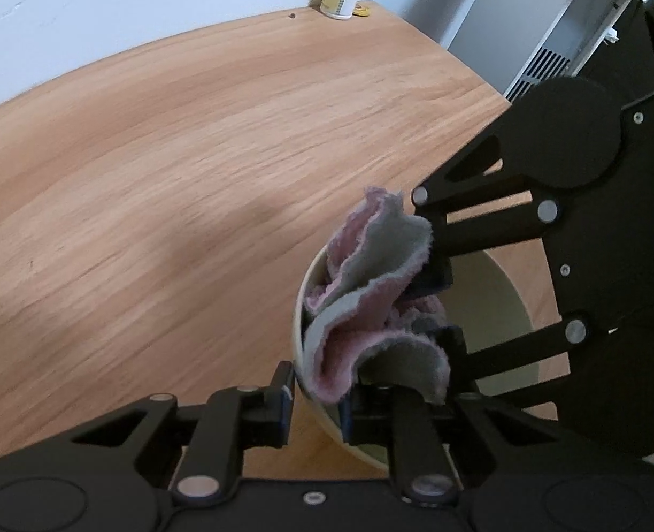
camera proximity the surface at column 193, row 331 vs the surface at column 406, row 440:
The surface at column 406, row 440
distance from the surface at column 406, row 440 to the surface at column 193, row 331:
17.5 cm
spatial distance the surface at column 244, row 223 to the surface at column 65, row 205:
12.6 cm
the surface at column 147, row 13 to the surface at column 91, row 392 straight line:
36.0 cm
